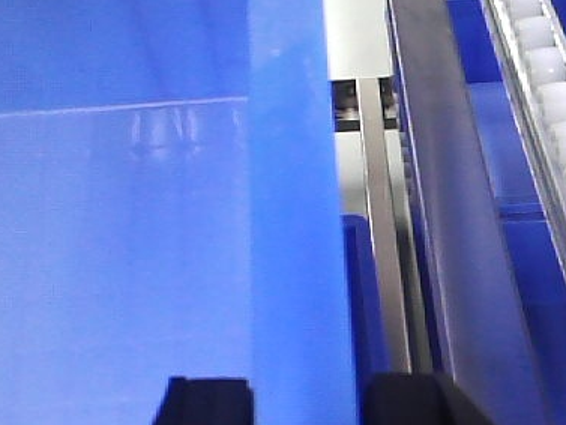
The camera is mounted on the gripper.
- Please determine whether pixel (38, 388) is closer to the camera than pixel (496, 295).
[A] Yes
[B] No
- A
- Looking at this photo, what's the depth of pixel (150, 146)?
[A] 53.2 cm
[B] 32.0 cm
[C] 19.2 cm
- B
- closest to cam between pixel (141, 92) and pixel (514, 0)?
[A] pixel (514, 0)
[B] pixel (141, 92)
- B
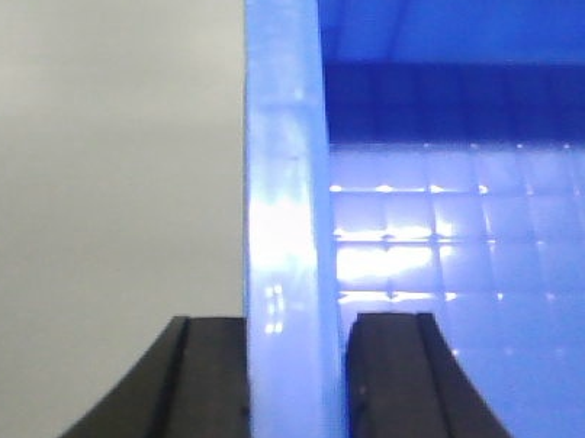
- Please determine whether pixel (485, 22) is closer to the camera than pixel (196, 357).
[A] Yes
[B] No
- B
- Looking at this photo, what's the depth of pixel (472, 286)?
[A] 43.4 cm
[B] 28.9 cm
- B
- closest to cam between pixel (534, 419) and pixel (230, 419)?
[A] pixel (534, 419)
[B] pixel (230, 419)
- B
